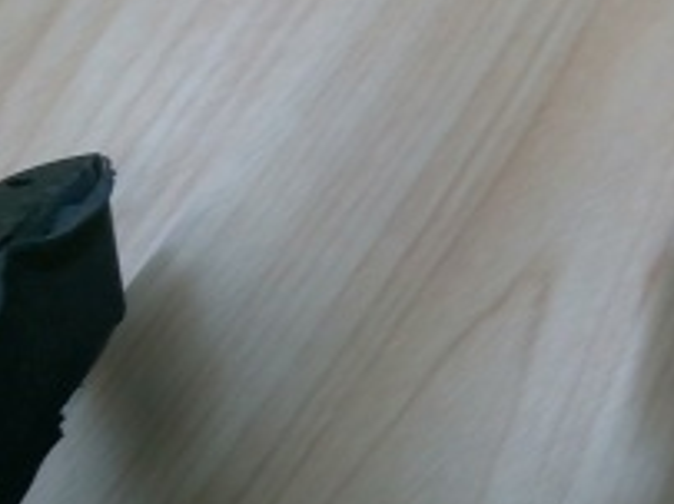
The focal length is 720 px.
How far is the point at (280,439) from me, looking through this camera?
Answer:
0.098m
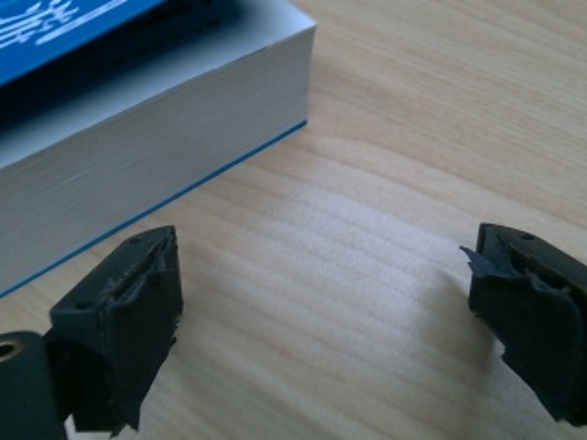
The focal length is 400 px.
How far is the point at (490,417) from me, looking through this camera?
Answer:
0.092m
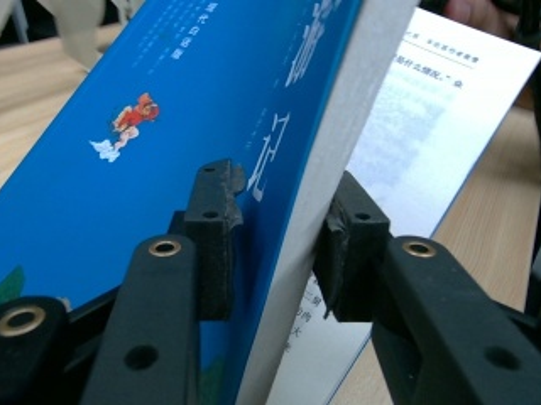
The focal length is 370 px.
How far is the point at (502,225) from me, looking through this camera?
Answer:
0.312m
